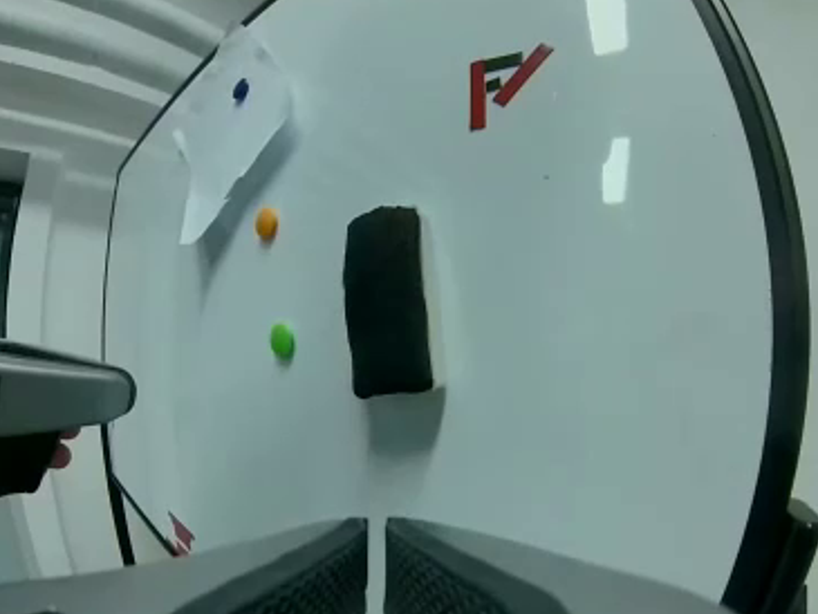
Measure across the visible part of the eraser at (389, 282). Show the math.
Real span ≈ 11.1 cm
Opposite edges: (382, 206), (400, 396)
Span in the image = √((400 - 382)² + (396 - 206)²) = 191 px
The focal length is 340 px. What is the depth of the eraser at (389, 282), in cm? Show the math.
Distance from the camera = focal length · real span / span in the image = 340 · 11.1 / 191 = 19.8 cm
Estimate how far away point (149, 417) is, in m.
0.544
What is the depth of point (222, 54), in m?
0.381
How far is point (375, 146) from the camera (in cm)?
23.8
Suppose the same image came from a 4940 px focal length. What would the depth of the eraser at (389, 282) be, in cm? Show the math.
Distance from the camera = focal length · real span / span in the image = 4940 · 11.1 / 191 = 287.1 cm
